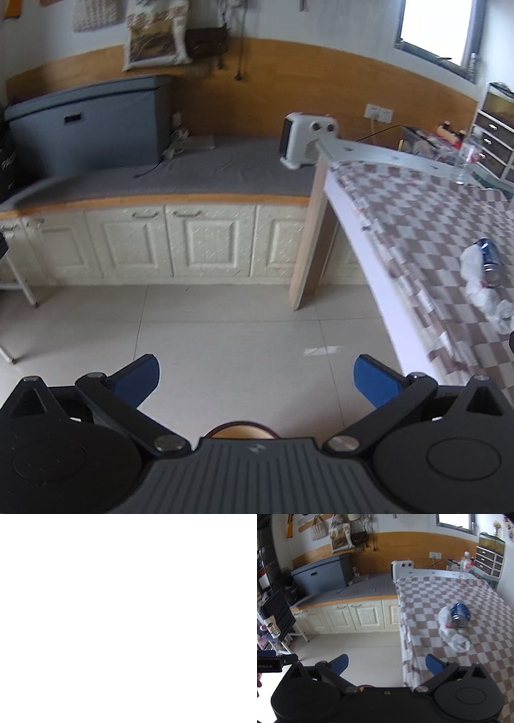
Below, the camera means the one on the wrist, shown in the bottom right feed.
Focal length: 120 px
the checkered tablecloth at <481, 594> camera depth (cm): 53.9
viewer distance to the spot at <320, 652> (cm): 122.3
the spot at <488, 601> distance from viewpoint (cm): 48.6
range to the crumpled white plastic bag at <452, 634> (cm): 30.1
